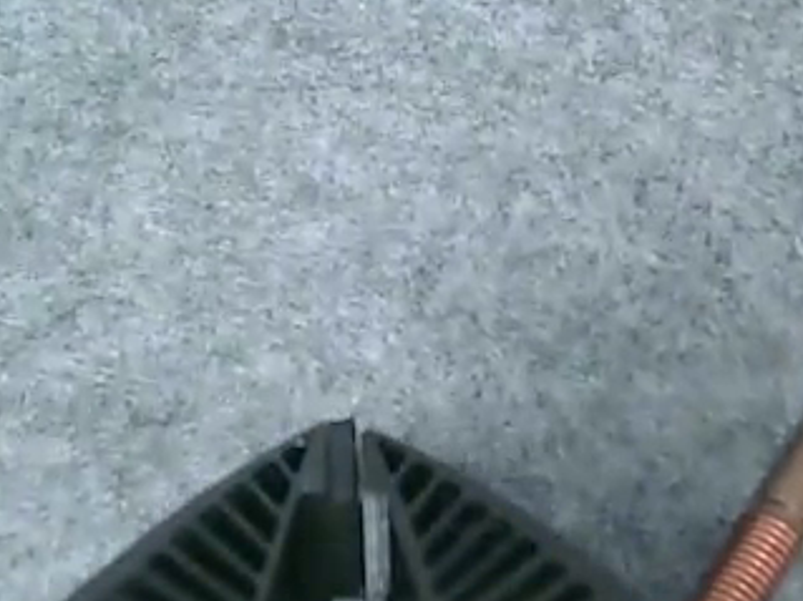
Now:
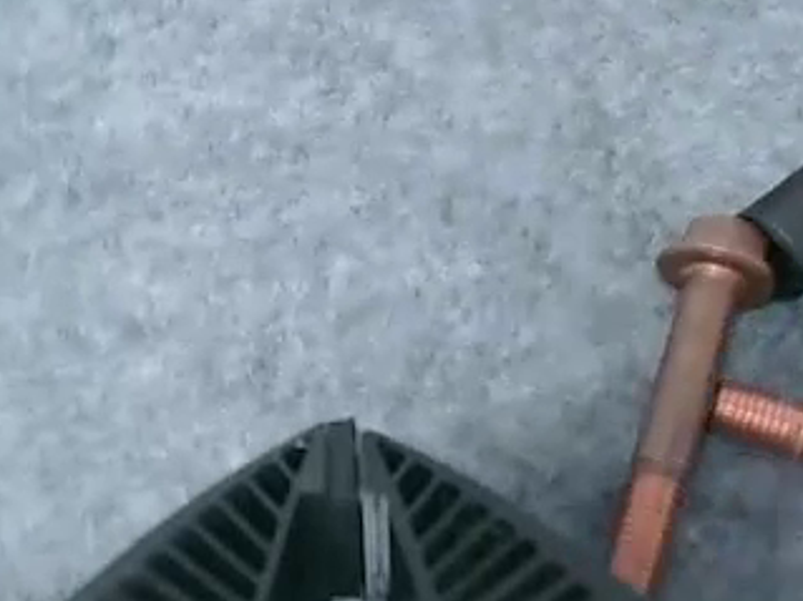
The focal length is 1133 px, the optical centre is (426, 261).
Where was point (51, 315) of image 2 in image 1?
[230, 148]
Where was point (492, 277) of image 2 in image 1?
[667, 272]
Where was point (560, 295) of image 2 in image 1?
[727, 313]
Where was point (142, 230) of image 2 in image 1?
[340, 96]
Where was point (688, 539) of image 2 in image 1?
[786, 590]
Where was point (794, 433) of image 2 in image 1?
out of view
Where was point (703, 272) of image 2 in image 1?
out of view
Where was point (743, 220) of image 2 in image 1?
out of view
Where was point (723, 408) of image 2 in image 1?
out of view
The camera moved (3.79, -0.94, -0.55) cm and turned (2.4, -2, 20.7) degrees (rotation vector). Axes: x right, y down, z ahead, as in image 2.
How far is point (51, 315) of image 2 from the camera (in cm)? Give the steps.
Same point in image 1: (230, 148)
Lens distortion: small
Corrected for the turn = (230, 148) rotated by (-2.4, 2, -20.7) degrees = (251, 264)
Disparity in x = 251 - 51 = 200 px
Pixels from centre = 251 - 426 = -175 px
Depth = (focal length · move right - pixels from centre · move ahead) / disparity = (1133 · 3.79 - (-175) · (-0.55)) / 200 = (4294.07 - 96.25) / 200 = 4197.82 / 200 = 21.0 cm
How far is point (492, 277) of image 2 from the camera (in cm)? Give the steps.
Same point in image 1: (667, 272)
Lens distortion: small
Corrected for the turn = (667, 272) rotated by (-2.4, 2, -20.7) degrees = (704, 225)
Disparity in x = 704 - 492 = 212 px
Pixels from centre = 704 - 426 = 278 px
Depth = (focal length · move right - pixels from centre · move ahead) / disparity = (1133 · 3.79 - 278 · (-0.55)) / 212 = (4294.07 - (-152.9)) / 212 = 4446.97 / 212 = 21.0 cm
